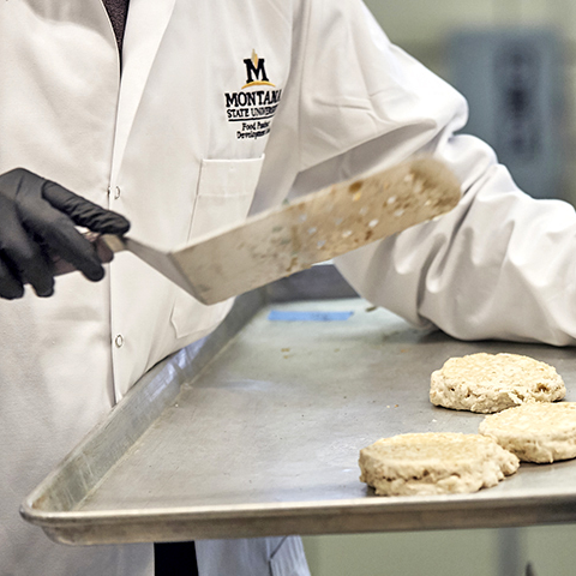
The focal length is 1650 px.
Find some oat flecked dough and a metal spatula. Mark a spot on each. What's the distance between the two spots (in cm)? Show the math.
Oat flecked dough: pixel (433, 465), depth ~ 102.3 cm
Metal spatula: pixel (274, 234), depth ~ 99.0 cm
Difference in the image plane ~ 17.0 cm
Depth difference = 102.3 - 99.0 = 3.3 cm
Distance = sqrt(difference in the image plane**2 + depth difference**2) = sqrt(17.0**2 + 3.3**2) = 17.3 cm
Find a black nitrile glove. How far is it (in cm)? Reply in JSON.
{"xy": [17, 232], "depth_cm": 98.6}
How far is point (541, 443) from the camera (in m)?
1.066
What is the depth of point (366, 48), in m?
1.319
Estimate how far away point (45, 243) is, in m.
1.001
